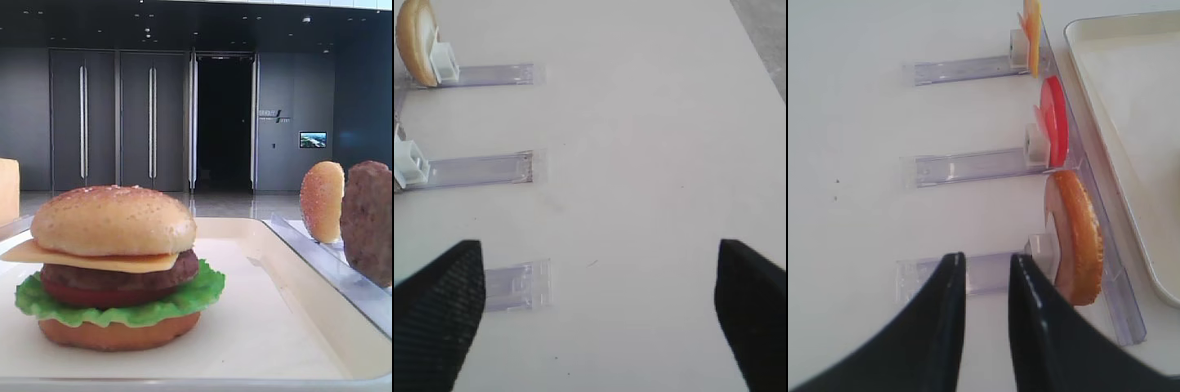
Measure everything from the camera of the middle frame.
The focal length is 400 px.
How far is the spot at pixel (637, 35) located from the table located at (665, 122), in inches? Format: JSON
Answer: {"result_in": 6.6}
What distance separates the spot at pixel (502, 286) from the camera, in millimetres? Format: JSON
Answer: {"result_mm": 332}
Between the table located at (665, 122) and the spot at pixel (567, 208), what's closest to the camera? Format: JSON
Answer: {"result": "spot at pixel (567, 208)"}
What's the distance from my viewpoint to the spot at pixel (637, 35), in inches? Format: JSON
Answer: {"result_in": 21.1}
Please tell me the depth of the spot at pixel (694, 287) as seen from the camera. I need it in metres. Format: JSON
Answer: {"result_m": 0.332}
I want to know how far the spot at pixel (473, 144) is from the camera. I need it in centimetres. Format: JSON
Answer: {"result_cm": 42.3}
